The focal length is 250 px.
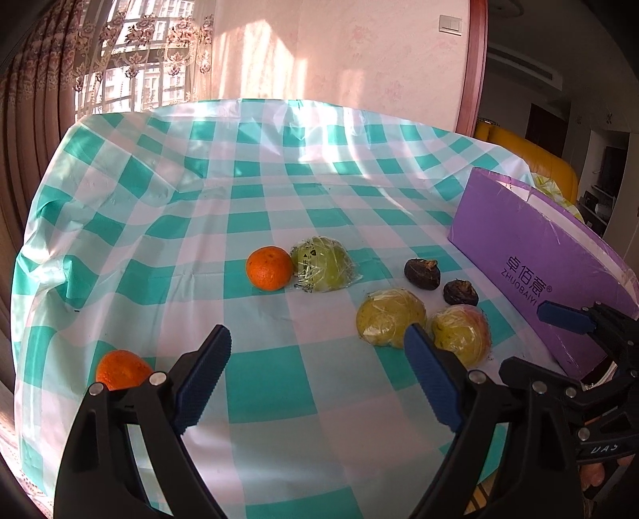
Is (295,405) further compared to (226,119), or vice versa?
(226,119)

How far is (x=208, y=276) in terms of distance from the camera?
0.227 m

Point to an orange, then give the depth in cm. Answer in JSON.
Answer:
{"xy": [268, 268], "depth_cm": 20.5}

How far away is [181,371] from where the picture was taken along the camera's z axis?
71 millimetres

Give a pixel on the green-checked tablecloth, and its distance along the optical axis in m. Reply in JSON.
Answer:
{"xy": [280, 208], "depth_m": 0.364}

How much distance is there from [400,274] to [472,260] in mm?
133

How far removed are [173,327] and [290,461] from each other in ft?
0.451

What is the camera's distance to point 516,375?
91 mm

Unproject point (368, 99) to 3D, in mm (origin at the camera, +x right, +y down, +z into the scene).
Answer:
(209, -679, 844)

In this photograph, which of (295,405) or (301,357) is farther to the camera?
(301,357)

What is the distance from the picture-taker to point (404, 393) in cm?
15.2

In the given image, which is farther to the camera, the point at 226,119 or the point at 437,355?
the point at 226,119

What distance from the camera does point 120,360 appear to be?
0.106m

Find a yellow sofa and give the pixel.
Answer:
(531,156)

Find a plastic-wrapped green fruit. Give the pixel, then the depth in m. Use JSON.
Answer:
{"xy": [324, 264], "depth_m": 0.218}

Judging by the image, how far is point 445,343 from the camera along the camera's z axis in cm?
17.2

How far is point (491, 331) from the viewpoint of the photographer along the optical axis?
201 mm

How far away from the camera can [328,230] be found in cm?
32.3

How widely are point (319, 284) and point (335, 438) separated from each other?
0.429 feet

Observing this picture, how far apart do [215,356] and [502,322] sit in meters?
0.277

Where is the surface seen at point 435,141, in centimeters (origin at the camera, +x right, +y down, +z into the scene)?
(33.6, -34.7, 58.9)
